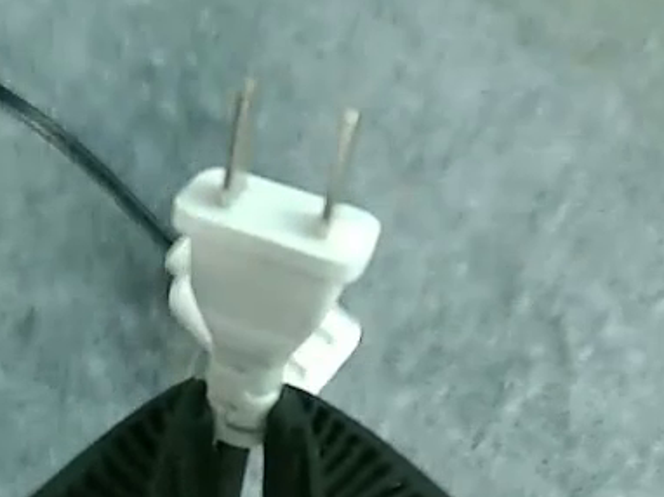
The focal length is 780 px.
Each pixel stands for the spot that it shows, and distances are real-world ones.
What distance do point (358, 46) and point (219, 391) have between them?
0.533 ft

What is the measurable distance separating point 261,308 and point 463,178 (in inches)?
5.99

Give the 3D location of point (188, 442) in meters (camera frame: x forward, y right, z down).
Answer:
(0.113, -0.021, 0.028)

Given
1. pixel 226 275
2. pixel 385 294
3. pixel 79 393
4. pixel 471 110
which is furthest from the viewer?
pixel 471 110

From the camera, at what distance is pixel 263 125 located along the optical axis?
0.798ft

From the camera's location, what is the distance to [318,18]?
0.257 metres

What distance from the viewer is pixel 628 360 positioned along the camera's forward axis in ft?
0.802

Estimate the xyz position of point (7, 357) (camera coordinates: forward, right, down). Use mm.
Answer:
(212, -89, 30)

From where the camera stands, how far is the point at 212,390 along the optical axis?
12.4 centimetres

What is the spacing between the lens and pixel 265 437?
12.3 cm

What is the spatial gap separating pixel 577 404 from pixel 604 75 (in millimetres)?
112

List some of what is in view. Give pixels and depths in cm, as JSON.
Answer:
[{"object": "plug", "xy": [273, 254], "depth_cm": 10.5}]

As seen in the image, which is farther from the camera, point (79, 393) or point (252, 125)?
point (252, 125)

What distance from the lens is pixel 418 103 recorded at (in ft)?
0.837

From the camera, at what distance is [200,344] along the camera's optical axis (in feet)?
0.729

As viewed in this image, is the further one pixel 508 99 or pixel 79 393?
pixel 508 99

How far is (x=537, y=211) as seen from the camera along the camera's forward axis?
0.253 m

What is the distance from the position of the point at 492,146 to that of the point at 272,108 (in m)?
0.073
